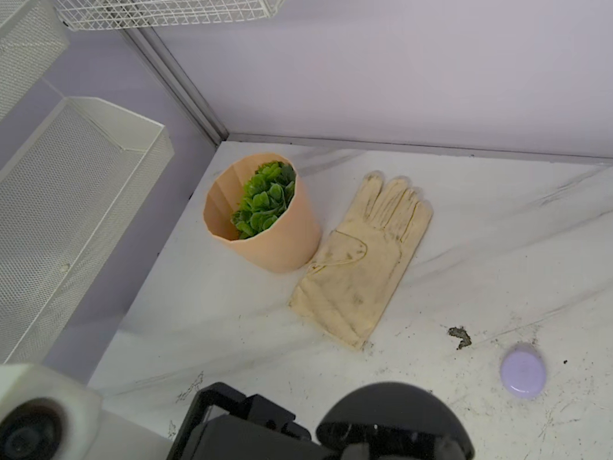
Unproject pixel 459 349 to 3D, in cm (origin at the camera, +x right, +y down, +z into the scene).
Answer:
(18.9, 13.8, 45.0)

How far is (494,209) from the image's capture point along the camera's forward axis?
0.52 m

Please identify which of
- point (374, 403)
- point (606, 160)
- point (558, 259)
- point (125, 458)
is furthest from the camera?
point (606, 160)

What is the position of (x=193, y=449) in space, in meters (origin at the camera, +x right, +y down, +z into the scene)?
(-0.042, 0.081, 0.166)

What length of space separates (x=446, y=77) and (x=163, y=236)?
0.56m

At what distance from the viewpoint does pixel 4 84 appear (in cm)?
45.6

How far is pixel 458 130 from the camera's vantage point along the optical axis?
0.59 metres

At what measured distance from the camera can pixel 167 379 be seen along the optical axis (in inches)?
23.91

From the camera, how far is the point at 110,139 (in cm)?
65.9

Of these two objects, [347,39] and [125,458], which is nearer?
[125,458]

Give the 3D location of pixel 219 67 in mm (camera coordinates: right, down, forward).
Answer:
(-138, -257, 722)

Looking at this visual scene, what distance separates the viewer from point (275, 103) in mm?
731

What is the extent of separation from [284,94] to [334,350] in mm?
416

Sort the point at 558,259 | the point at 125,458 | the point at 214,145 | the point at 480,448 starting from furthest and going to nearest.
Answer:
the point at 214,145 > the point at 558,259 > the point at 480,448 > the point at 125,458

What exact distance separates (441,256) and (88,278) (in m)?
0.44

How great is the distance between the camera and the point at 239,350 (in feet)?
1.91

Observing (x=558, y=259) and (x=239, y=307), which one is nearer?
(x=558, y=259)

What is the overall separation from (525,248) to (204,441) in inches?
17.96

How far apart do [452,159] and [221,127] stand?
485mm

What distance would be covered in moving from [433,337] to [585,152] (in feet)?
1.15

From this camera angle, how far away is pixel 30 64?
1.558ft

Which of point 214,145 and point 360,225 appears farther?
point 214,145

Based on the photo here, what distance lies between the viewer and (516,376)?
0.41 m
